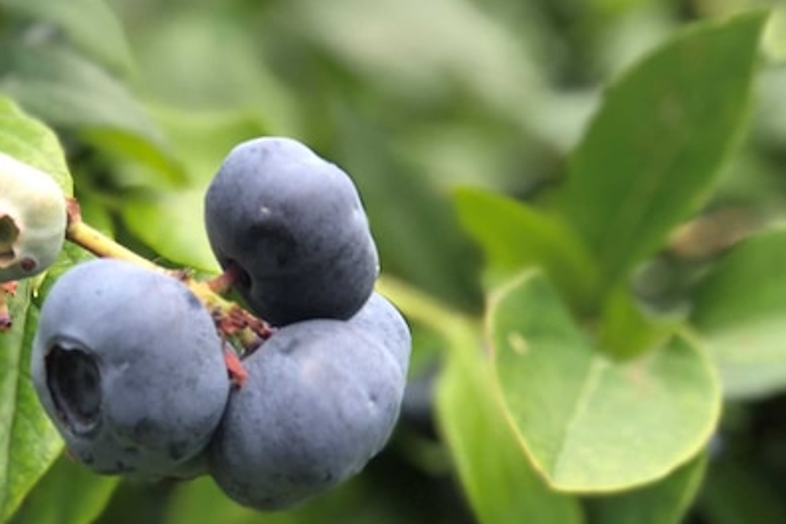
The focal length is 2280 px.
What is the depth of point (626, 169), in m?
0.263
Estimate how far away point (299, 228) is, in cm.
17.6
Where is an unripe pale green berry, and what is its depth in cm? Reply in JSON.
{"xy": [6, 220], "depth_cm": 17.4}
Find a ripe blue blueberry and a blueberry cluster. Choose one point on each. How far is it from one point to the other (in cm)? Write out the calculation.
Ripe blue blueberry: pixel (129, 368), depth ≈ 16.8 cm
Blueberry cluster: pixel (181, 356), depth ≈ 17.0 cm
Gap across the image ≈ 0.4 cm
Depth gap = 17.0 - 16.8 = 0.2 cm
Straight-line distance = √(gap across the image² + depth gap²) = √(0.4² + 0.2²) = 0.4 cm
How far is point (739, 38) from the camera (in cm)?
25.0
